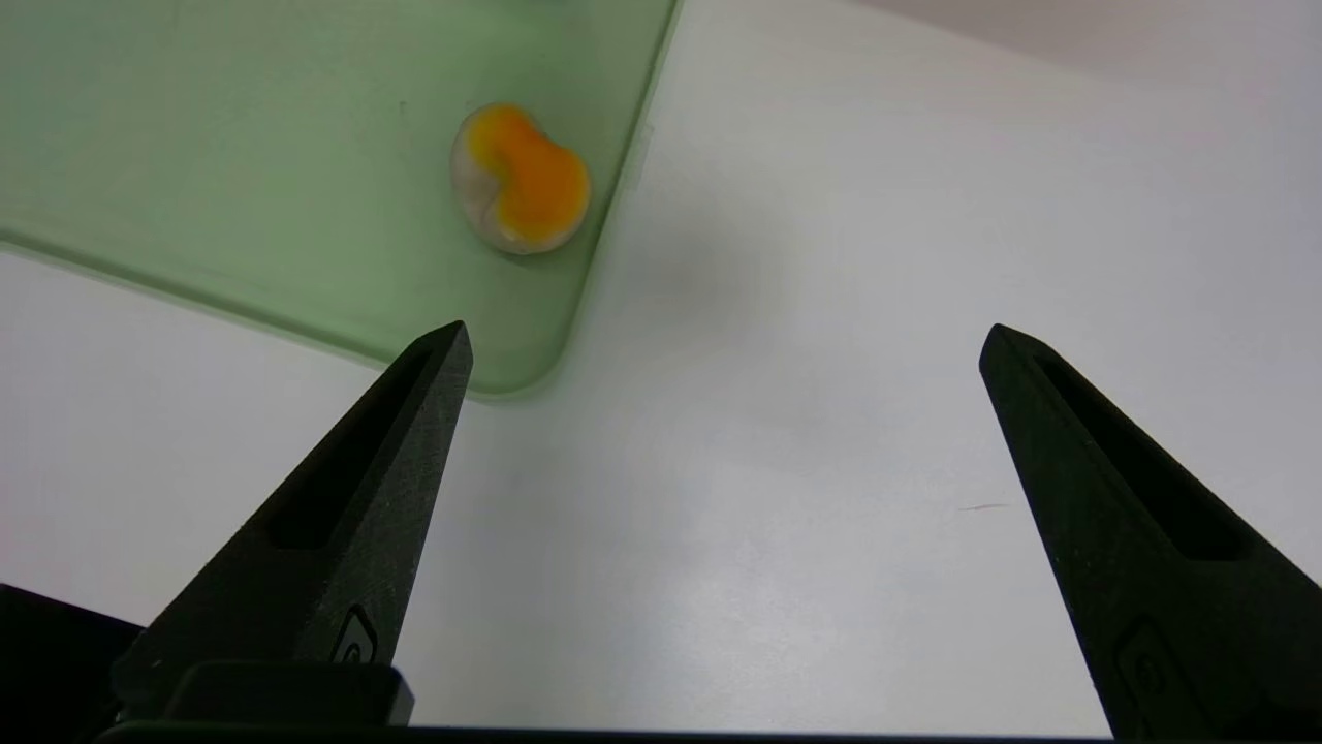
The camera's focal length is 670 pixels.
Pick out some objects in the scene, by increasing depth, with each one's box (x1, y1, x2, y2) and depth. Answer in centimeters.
orange and white object: [450, 103, 591, 254]; 26.1 cm
green tray: [0, 0, 675, 396]; 30.1 cm

